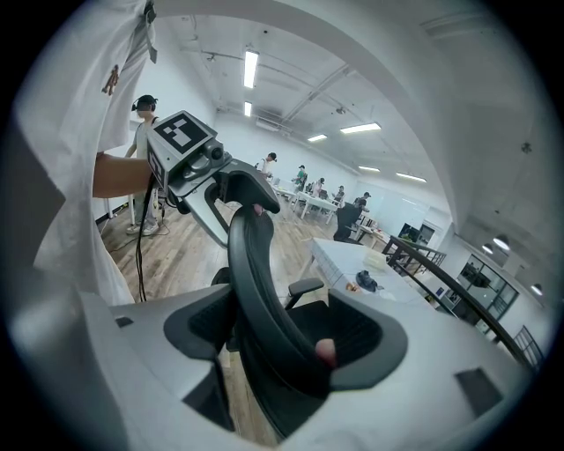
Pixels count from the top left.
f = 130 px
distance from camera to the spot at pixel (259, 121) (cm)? Somewhere near 445.3 cm.
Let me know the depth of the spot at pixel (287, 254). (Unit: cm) Close to 211.8 cm.
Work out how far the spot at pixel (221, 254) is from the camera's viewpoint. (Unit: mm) Somewhere near 1586 mm.
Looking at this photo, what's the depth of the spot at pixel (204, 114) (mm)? About 3351 mm.
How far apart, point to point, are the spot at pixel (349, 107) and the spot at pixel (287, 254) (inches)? 157.1 in or so.
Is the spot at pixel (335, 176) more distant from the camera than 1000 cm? no
